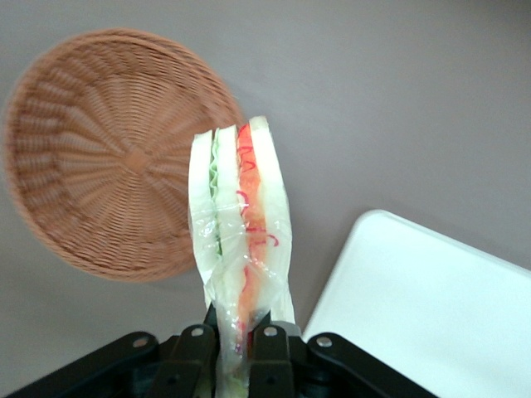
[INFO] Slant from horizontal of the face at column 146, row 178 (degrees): 1°
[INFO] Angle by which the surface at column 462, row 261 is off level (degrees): 0°
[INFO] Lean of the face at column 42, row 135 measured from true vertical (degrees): 35°
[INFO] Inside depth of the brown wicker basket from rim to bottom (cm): 4 centimetres
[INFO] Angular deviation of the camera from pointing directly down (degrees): 8°
